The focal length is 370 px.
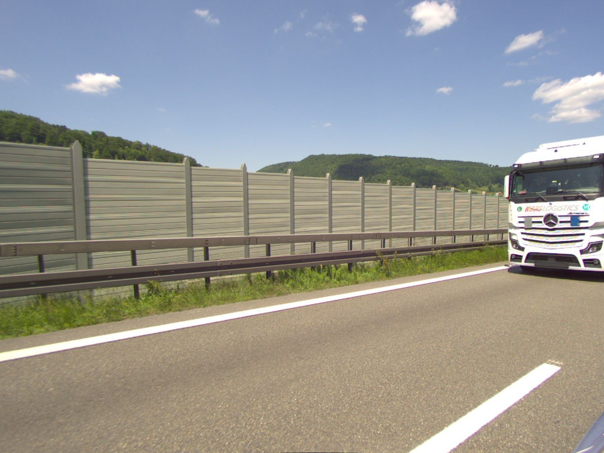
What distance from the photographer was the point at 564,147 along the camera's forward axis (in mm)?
10073

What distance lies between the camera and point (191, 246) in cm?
720

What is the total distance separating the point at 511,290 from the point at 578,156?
15.0 ft

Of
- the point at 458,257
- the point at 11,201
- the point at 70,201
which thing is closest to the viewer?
the point at 11,201

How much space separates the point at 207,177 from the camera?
12.2 m

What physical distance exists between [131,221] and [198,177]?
2.35 meters

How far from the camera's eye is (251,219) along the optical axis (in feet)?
43.6

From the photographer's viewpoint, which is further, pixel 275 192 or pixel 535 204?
pixel 275 192

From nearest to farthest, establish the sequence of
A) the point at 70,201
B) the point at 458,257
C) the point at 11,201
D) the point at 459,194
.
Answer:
the point at 11,201, the point at 70,201, the point at 458,257, the point at 459,194

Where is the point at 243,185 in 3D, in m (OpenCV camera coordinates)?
(-1.99, -1.35, 13.02)

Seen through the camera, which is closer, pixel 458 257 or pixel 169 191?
pixel 169 191

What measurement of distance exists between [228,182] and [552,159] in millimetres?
9785

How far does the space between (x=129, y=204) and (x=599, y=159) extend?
1265 centimetres

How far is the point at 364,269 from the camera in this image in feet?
33.3

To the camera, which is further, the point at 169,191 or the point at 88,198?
the point at 169,191

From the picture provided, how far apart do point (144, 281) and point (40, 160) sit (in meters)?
5.26

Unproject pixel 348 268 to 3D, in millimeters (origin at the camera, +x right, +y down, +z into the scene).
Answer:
(1247, 1080, 9871)

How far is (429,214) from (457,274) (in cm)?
1025

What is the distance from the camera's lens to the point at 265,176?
13.5 m

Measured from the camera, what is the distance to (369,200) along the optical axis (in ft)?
56.0

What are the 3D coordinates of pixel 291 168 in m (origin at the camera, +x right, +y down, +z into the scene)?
(-0.39, -2.11, 14.07)

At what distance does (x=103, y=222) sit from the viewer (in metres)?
10.5

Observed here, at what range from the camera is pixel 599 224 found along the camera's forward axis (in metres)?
9.15
